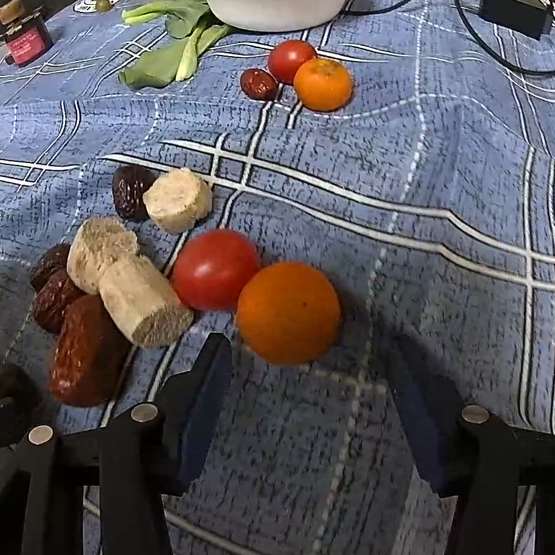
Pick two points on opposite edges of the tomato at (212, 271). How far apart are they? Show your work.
True span ≈ 3.2 cm
Edges: (190, 307), (237, 232)
Span in the image = sqrt((237 - 190)^2 + (307 - 232)^2) = 89 px
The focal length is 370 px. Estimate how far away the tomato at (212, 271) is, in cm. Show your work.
Depth = focal length * true span / span in the image = 370 * 3.2 / 89 = 13.3 cm
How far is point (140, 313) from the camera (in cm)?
11.3
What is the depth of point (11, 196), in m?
0.189
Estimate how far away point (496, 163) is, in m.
0.157
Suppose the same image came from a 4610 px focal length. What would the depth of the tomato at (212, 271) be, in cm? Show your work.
Depth = focal length * true span / span in the image = 4610 * 3.2 / 89 = 165.8 cm
